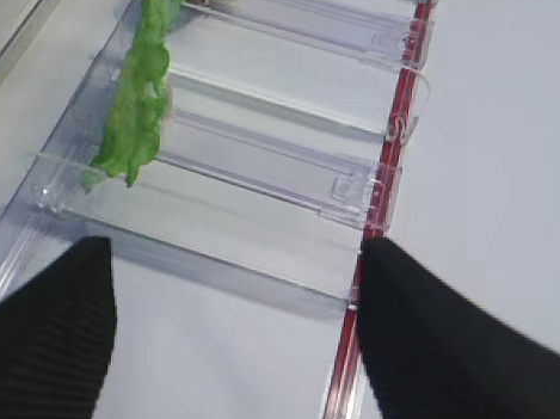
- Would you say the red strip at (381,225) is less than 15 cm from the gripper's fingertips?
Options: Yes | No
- No
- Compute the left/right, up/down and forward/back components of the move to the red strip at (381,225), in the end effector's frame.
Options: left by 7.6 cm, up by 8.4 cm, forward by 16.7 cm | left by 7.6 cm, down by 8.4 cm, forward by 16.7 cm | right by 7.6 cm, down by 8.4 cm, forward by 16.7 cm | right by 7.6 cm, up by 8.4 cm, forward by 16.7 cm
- right by 7.6 cm, down by 8.4 cm, forward by 16.7 cm
